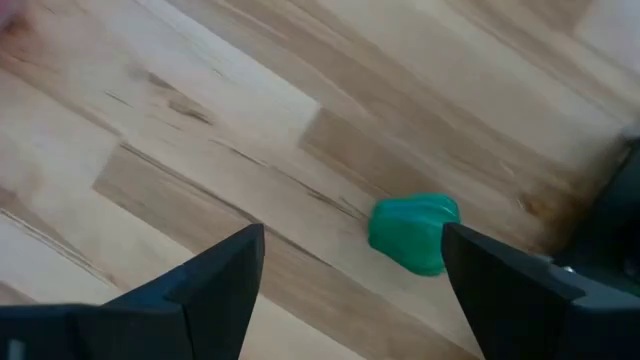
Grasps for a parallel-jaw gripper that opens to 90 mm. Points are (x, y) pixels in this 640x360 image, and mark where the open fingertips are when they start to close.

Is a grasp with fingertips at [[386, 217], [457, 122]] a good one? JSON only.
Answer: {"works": false, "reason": "finger_hits_object"}

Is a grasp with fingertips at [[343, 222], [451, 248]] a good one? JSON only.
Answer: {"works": true}

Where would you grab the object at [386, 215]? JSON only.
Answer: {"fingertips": [[370, 264], [443, 174]]}

